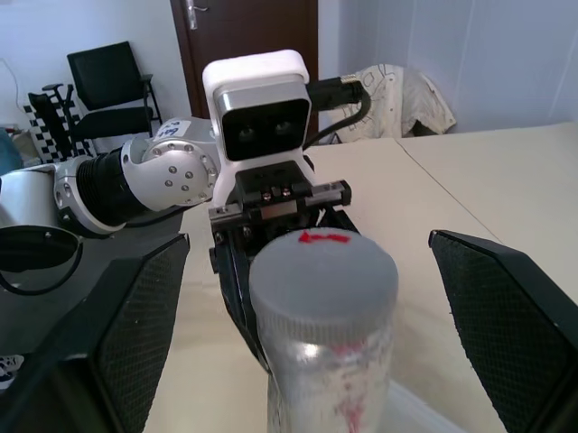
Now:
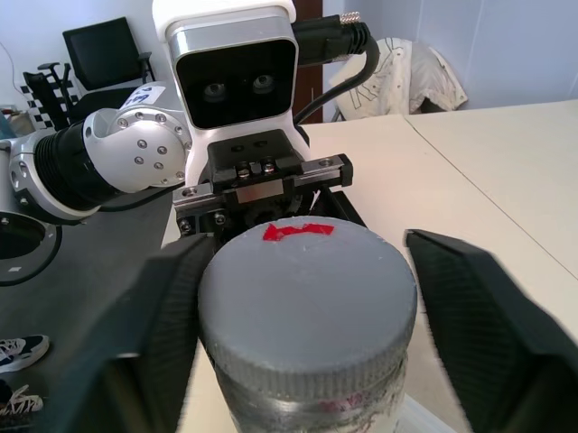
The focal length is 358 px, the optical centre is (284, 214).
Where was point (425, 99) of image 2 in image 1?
[417, 122]
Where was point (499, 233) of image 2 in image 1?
hidden
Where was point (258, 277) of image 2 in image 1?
[294, 271]
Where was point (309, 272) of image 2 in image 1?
[328, 267]
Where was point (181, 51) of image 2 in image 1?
[226, 108]
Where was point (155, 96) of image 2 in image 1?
[183, 129]
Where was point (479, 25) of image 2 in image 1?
[465, 55]
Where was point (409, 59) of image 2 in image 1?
[401, 84]
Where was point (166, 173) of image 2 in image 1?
[190, 194]
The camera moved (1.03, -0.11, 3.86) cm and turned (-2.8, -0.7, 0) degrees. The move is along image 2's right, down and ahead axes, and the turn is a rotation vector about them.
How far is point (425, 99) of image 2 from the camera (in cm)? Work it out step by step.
Match in image 1: (417, 122)
Lens distortion: small
With the camera's turn undone = (417, 122) rotated by (2.8, 0.7, 0) degrees = (424, 103)
Disparity in y = 103 - 99 = 4 px, too small to triangulate
Estimated depth: about 109.4 cm
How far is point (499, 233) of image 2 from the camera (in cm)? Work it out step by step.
Match in image 1: hidden, so can't triangulate
Estimated depth: about 38.2 cm
